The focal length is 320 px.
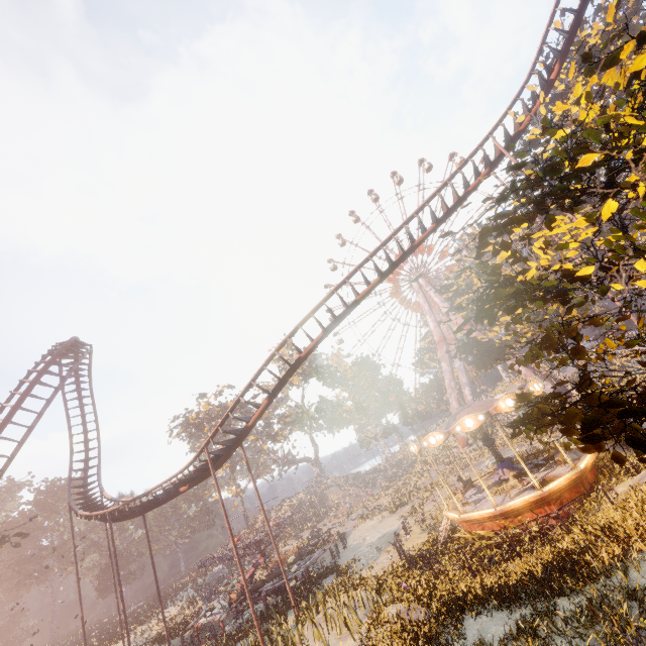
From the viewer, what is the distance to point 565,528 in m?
11.8

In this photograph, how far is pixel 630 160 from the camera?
338cm

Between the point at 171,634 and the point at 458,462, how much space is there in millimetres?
31586

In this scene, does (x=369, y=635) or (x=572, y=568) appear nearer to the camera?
(x=572, y=568)

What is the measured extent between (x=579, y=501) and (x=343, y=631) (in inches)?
434

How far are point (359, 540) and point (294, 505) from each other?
2983cm

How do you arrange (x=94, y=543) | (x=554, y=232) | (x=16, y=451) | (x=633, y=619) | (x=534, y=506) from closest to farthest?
(x=554, y=232)
(x=633, y=619)
(x=534, y=506)
(x=16, y=451)
(x=94, y=543)

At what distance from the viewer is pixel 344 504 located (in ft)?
161

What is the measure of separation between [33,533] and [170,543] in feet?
80.8

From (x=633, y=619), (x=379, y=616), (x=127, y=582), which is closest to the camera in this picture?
(x=633, y=619)

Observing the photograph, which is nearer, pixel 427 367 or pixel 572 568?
pixel 572 568

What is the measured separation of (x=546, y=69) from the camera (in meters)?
18.2

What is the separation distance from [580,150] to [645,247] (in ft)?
3.67

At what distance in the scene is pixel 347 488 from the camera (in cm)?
5572

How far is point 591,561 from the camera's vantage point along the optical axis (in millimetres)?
7691

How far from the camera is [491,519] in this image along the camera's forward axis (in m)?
14.3

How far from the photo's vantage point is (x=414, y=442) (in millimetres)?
17203

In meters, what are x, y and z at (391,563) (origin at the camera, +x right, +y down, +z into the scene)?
(3.86, 13.63, 18.28)

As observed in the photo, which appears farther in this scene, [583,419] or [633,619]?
[633,619]

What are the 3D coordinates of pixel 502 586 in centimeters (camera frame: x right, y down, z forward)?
(513, 756, 925)

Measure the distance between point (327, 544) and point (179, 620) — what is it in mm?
14535

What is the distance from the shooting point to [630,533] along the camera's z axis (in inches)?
337

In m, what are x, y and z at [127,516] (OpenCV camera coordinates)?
(-12.90, 12.76, 21.33)
